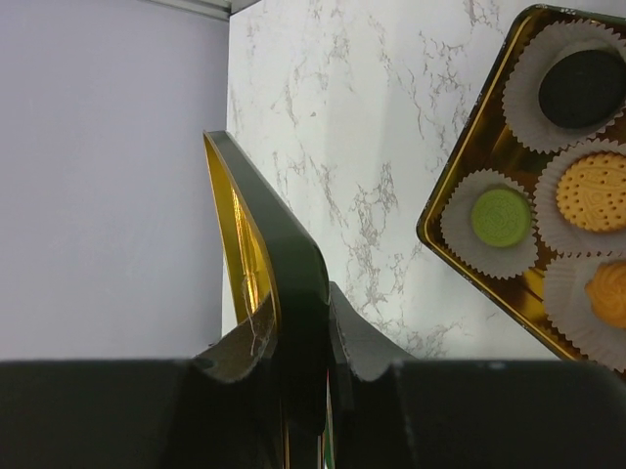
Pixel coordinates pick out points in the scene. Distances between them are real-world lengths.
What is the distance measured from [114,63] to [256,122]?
28.0 cm

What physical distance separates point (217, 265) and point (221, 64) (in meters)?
0.427

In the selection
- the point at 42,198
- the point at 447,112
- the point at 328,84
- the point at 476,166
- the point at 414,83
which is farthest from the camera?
the point at 42,198

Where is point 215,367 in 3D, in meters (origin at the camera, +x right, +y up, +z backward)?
(-0.017, -0.024, -0.069)

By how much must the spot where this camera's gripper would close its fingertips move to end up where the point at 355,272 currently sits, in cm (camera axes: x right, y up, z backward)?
(5.4, -2.3, -30.4)

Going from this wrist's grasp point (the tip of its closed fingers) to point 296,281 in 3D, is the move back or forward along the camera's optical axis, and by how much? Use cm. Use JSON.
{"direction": "back", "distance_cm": 5.6}

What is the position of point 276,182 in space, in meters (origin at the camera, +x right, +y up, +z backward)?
(-0.054, 0.082, -0.589)

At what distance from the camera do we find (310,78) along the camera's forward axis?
49.6cm

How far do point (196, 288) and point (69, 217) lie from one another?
0.293 metres

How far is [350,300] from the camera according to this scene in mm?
464

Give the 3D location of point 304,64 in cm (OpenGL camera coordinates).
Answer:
(-0.9, 22.6, -50.4)

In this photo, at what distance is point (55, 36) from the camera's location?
60.6 centimetres

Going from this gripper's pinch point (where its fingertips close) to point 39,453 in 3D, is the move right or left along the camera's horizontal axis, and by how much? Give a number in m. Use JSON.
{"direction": "left", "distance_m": 0.019}

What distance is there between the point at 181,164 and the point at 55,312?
36.5 centimetres

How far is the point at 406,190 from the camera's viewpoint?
0.379 meters

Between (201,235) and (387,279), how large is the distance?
1.752 ft

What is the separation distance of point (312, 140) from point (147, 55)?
40.4 cm

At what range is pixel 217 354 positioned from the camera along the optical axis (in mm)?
80

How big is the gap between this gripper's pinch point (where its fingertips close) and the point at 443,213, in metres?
0.199

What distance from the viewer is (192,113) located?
2.482 feet

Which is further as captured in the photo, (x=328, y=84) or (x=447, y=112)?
(x=328, y=84)

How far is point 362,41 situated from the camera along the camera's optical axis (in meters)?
0.413

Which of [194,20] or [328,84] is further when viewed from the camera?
[194,20]

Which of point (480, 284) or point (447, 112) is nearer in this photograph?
point (480, 284)

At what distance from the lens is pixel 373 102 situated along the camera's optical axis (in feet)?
1.337

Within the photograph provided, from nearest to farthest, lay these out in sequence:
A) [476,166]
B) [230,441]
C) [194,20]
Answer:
[230,441], [476,166], [194,20]

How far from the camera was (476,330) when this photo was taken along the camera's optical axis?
327 millimetres
